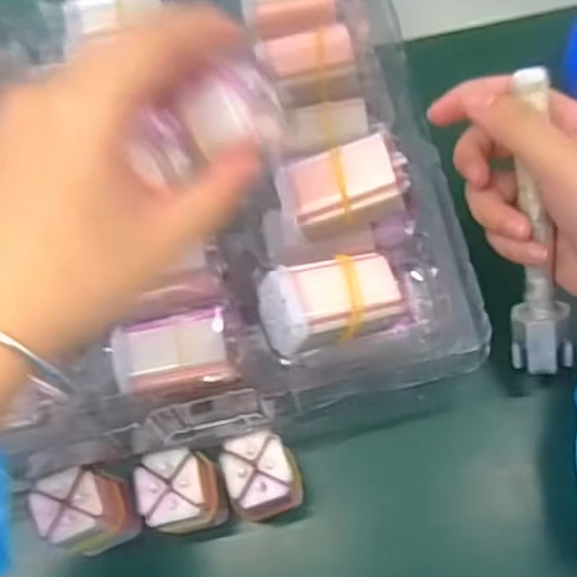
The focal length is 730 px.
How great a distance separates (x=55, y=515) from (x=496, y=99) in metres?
0.281

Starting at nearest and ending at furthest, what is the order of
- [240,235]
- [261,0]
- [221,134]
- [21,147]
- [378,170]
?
[21,147] → [221,134] → [378,170] → [240,235] → [261,0]

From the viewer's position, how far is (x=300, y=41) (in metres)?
0.425

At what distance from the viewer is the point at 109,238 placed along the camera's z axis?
260 millimetres

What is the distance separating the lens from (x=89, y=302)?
0.260 meters

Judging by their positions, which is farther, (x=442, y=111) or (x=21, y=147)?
(x=442, y=111)

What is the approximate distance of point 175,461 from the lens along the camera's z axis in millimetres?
352

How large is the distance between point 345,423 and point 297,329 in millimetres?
137

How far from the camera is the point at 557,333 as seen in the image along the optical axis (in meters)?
0.368

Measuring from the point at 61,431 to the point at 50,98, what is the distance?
0.176 m

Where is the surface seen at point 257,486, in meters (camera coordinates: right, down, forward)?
(-0.014, 0.095, 0.344)

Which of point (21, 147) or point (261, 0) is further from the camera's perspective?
point (261, 0)

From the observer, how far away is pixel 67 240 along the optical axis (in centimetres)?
25.5

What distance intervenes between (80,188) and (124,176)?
0.050ft

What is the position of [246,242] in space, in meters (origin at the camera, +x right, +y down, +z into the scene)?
(-0.021, -0.023, 0.386)

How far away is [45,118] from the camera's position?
24.8cm

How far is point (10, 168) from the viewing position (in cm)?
24.9

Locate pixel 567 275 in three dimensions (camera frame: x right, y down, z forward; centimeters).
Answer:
(14.0, -0.6, 35.4)

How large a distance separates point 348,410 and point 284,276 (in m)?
0.140

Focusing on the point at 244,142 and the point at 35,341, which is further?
the point at 244,142

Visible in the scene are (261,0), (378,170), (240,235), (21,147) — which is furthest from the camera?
(261,0)

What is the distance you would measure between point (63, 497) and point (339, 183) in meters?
0.198

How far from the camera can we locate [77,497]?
1.148 feet
